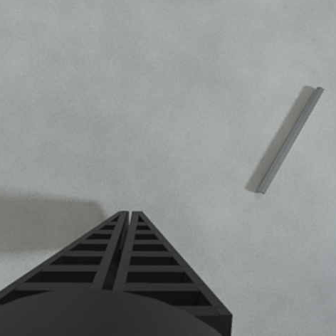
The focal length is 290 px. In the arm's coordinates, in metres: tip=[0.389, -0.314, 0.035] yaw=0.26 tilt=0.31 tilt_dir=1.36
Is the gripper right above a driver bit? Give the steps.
Driver bit: at (290, 140)
Going straight down, the gripper lands at: (129, 227)
Gap right in the picture ~ 0.069 m
Gap up in the picture ~ 0.035 m
Picture right, in the arm's axes = (cos(yaw), sin(yaw)) = (cos(0.26), sin(0.26)) = (0.966, 0.257)
Picture up, in the arm's axes = (-sin(yaw), cos(yaw)) = (-0.257, 0.966)
Move = gap right * picture right + gap up * picture up = 0.069 * (0.966, 0.257) + 0.035 * (-0.257, 0.966) = (0.058, 0.052) m
Target = tip + move = (0.389, -0.314) + (0.058, 0.052) = (0.447, -0.262) m
Distance to move = sqrt(0.058**2 + 0.052**2) = 0.078 m
Lined up (within 0.02 m)? 0.078 >= 0.02, so no
